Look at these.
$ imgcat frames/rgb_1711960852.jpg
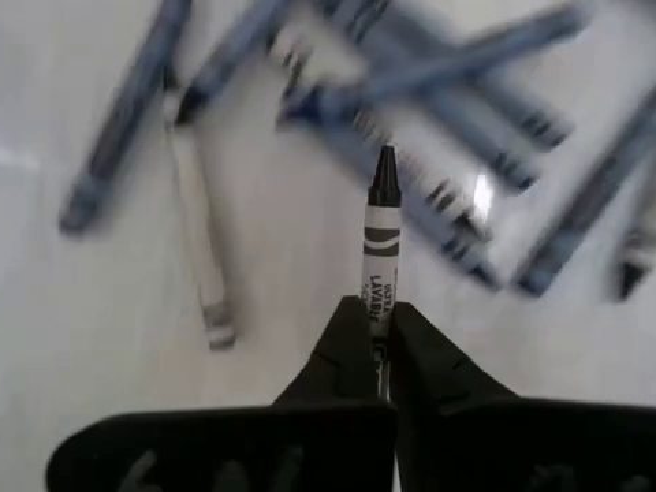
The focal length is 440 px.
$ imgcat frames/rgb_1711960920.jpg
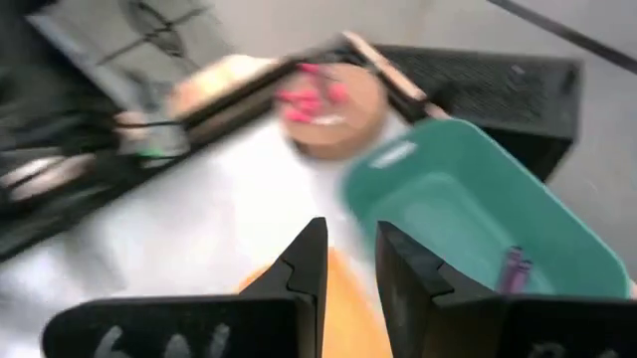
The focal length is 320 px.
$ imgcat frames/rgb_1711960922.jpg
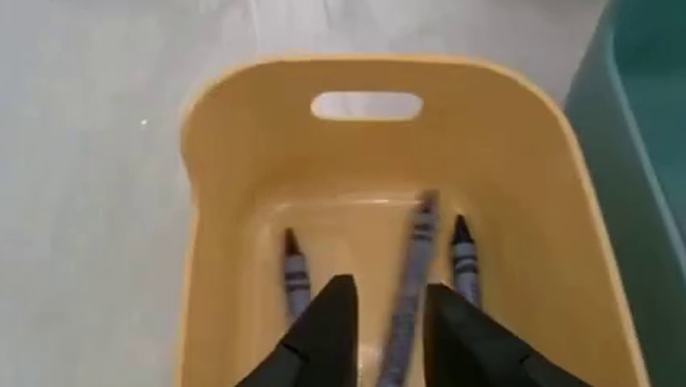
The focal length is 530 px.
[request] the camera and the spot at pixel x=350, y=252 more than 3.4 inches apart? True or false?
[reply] True
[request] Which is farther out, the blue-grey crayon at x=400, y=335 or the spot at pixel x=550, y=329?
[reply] The blue-grey crayon at x=400, y=335
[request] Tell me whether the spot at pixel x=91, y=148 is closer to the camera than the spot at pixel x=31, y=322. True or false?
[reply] False
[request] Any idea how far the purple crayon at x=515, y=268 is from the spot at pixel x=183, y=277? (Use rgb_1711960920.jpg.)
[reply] 14.0 inches
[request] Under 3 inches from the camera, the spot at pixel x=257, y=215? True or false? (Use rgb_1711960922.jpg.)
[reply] False
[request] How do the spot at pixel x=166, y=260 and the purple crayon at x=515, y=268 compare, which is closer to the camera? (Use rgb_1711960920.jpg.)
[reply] The purple crayon at x=515, y=268
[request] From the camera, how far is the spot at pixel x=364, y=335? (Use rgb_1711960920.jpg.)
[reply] 12.0 inches
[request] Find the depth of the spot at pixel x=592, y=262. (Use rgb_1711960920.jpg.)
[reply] 9.4 inches
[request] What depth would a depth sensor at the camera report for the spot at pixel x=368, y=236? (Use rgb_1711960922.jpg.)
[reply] 7.4 inches
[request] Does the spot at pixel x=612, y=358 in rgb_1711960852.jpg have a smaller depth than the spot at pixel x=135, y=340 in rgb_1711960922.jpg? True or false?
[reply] True
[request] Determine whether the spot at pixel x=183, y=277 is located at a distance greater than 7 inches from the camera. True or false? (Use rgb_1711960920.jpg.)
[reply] True
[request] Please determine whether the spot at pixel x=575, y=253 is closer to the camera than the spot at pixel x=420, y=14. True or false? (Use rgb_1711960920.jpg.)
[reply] True
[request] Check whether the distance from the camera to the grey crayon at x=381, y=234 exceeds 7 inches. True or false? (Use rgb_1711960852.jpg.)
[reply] False
